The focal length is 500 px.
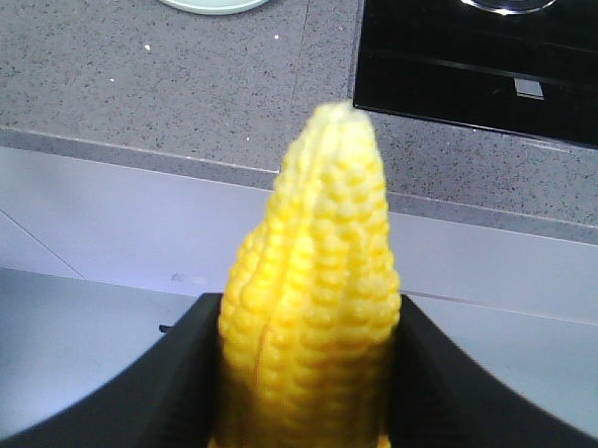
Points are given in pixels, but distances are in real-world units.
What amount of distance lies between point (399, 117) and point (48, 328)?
0.938 meters

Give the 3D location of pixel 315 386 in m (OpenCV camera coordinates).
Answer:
(0.003, 0.030, 0.095)

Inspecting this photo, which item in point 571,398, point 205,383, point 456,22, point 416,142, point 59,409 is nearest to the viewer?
point 205,383

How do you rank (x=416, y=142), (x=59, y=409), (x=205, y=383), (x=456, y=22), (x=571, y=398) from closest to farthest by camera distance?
1. (x=205, y=383)
2. (x=416, y=142)
3. (x=456, y=22)
4. (x=59, y=409)
5. (x=571, y=398)

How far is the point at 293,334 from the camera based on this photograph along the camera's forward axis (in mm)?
94

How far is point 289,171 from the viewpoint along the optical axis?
102 millimetres

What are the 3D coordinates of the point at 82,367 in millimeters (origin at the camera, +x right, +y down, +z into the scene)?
(-451, 299, 1066)

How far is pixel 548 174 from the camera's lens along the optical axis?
46.5 cm

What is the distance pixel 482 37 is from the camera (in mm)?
534

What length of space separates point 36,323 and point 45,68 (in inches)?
31.04

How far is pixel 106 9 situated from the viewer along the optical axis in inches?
19.63

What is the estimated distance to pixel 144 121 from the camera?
454mm

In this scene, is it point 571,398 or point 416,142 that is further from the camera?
point 571,398

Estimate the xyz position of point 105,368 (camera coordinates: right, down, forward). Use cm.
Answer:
(-40.4, 30.2, 106.9)

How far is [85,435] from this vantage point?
2.52 inches

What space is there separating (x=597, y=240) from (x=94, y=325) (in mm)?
962

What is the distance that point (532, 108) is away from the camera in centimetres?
49.6

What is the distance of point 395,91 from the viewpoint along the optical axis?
19.10 inches

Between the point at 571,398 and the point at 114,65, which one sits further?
the point at 571,398

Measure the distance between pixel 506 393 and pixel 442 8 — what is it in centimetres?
55.4

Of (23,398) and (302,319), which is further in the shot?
(23,398)

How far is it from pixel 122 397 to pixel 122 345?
1.094 m

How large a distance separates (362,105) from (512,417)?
42.4 centimetres
